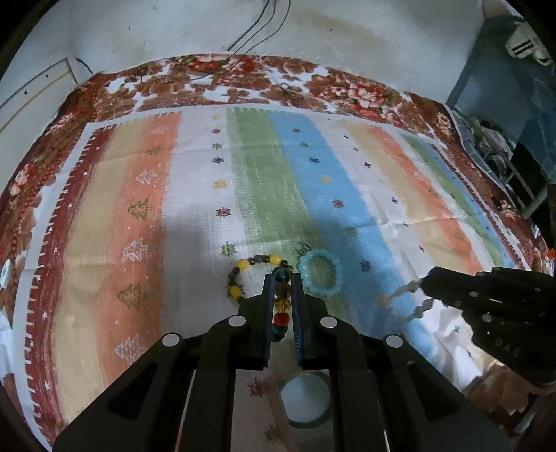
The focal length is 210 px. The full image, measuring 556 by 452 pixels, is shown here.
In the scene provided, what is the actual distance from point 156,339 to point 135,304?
5.1 cm

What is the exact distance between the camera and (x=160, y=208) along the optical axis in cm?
28.5

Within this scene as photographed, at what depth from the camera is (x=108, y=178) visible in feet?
0.968

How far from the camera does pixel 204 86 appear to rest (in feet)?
1.821

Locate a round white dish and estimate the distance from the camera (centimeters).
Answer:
[304,400], 17.5 centimeters

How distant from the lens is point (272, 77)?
2.182 feet

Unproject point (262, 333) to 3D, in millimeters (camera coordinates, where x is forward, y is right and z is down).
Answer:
(71, -7, 38)

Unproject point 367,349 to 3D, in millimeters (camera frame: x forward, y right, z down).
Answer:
(63, 30, 42)

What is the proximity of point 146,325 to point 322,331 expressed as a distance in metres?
0.217

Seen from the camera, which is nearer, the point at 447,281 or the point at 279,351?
the point at 447,281

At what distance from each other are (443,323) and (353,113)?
710mm

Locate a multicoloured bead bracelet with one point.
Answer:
[281,303]

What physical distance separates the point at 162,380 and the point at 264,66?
0.946m

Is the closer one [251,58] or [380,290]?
[380,290]

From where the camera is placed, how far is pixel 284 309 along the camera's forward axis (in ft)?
0.373

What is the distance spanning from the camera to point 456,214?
0.452 metres

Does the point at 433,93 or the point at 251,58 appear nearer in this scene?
the point at 251,58

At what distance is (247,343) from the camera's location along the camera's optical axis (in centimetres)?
6.7

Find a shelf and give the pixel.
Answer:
(512, 169)

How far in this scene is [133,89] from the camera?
48.0 cm

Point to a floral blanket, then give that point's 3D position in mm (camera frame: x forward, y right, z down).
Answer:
[243,80], at (616, -135, -528)
